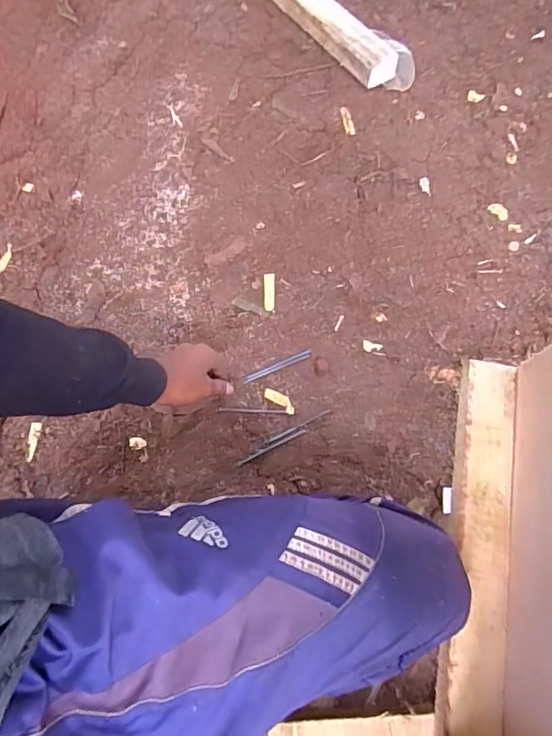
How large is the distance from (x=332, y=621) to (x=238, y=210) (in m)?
0.614

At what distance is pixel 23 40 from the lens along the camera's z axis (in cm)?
102.4

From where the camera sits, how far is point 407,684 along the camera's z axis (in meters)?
0.572

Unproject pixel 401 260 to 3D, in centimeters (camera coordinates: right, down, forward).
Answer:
(18.8, -16.1, 76.0)

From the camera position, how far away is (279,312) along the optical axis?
0.746 meters

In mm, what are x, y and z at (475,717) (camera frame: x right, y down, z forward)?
(197, 344, 499)

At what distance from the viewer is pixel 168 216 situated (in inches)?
32.08

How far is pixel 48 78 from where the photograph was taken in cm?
96.0

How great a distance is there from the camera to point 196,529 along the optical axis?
0.416 m

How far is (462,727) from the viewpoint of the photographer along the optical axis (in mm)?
496

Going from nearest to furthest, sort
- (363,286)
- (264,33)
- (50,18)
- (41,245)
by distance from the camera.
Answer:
(363,286), (41,245), (264,33), (50,18)

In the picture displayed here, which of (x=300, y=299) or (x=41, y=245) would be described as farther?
(x=41, y=245)

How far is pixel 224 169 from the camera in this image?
0.834 m

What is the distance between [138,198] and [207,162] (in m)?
0.127

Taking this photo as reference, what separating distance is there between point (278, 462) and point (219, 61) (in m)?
0.715

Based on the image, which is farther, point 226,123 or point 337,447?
point 226,123

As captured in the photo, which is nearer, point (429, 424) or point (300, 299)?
point (429, 424)

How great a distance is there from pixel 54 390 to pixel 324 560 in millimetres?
276

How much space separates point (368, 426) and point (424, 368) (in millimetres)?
115

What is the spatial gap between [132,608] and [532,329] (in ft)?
2.045

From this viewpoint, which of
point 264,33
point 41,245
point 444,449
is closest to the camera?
point 444,449

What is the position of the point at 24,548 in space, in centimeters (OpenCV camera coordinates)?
(-18.0, 13.0, 36.4)

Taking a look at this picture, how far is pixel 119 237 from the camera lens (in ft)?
2.663
